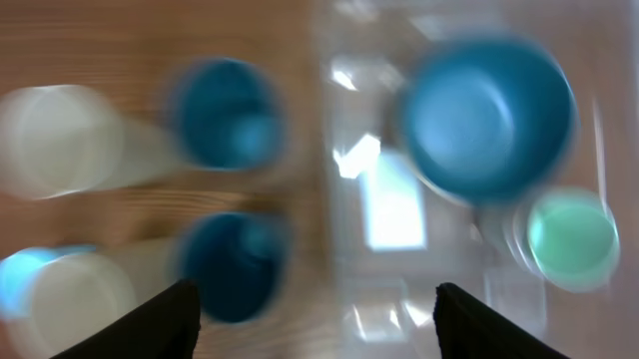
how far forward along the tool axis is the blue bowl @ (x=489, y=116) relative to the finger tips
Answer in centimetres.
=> about 28.1 centimetres
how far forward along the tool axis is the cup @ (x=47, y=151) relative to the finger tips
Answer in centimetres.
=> about 21.6 centimetres
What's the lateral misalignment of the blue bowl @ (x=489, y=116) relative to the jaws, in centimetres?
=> 18.6 centimetres right
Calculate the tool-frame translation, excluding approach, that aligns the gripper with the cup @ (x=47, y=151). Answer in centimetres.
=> 26.1 centimetres left, then 3.7 centimetres down
